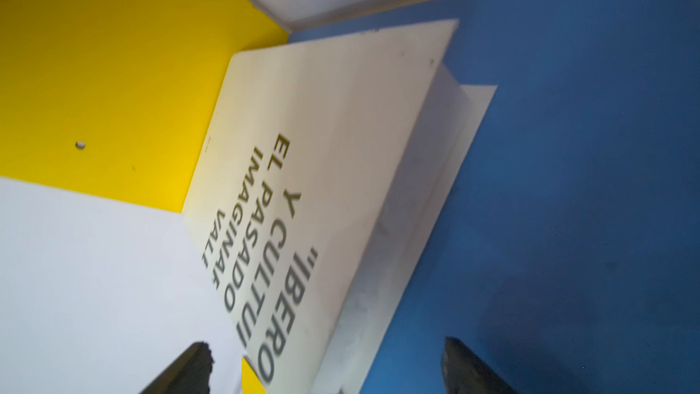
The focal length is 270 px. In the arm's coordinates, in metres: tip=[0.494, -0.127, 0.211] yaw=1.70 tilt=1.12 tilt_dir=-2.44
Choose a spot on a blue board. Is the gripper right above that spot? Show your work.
Blue board: at (564, 177)
Going straight down, the gripper lands at: (395, 344)
Offset right in the picture: about 0.074 m
Offset up in the picture: about 0.053 m
Picture right, in the arm's axes = (cos(yaw), sin(yaw)) = (cos(1.70), sin(1.70)) = (-0.129, 0.992)
Picture up, in the arm's axes = (-sin(yaw), cos(yaw)) = (-0.992, -0.129)
Move = offset right * picture right + offset up * picture up = 0.074 * (-0.129, 0.992) + 0.053 * (-0.992, -0.129) = (-0.062, 0.067) m
New position = tip + move = (0.494, -0.127) + (-0.062, 0.067) = (0.432, -0.060) m
Distance to move = sqrt((-0.062)^2 + 0.067^2) = 0.091 m
Lined up (within 0.02 m)? 0.091 >= 0.02, so no
